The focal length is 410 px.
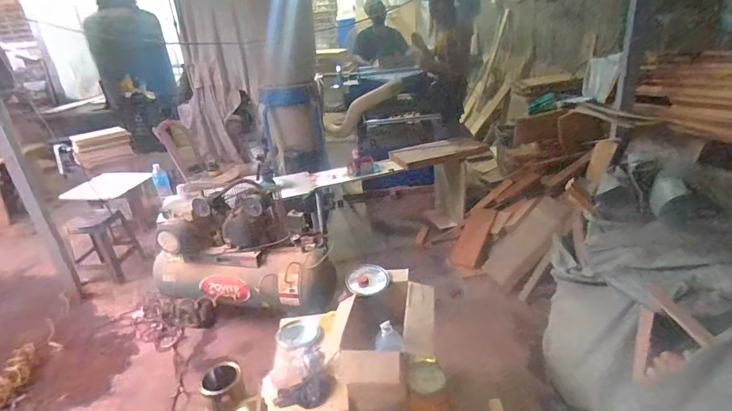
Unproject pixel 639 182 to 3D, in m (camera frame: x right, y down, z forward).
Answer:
(1.050, -0.089, 1.563)

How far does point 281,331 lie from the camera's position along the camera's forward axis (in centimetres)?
162.5

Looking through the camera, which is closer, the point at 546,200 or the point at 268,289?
the point at 268,289

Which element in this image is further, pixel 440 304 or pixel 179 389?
pixel 440 304

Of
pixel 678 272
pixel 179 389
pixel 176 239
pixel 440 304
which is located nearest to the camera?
pixel 678 272

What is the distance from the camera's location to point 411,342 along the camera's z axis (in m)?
1.272

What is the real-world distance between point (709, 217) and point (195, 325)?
2.401 metres

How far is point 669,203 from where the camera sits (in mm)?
1464

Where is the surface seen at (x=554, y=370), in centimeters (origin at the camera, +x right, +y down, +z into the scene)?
(78.7, 68.7, 169.4)

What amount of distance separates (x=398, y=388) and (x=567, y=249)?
1154 mm

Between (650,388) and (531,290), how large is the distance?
103.3 centimetres

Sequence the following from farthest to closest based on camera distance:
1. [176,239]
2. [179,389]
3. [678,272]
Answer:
[176,239] → [179,389] → [678,272]

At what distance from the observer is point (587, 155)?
2600 millimetres

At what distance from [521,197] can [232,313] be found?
194.6cm

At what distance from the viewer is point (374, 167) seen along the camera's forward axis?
2.916 m

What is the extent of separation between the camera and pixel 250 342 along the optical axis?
224.3cm

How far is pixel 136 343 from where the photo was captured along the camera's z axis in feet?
7.420

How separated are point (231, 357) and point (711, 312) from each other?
2059 millimetres

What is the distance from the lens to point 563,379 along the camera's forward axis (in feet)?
5.315

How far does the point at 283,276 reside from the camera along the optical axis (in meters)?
2.027

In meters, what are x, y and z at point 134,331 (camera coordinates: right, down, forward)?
(-1.322, 0.716, 2.318)

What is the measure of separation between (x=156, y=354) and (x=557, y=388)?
6.569 ft
